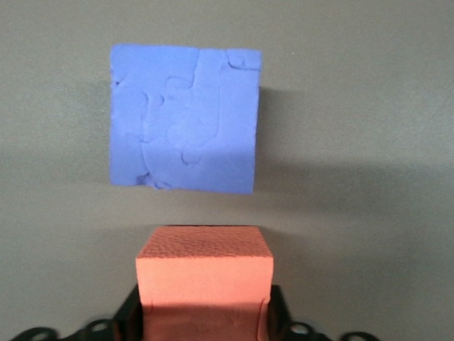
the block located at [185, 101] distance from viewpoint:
0.126 m
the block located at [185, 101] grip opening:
0.060 m
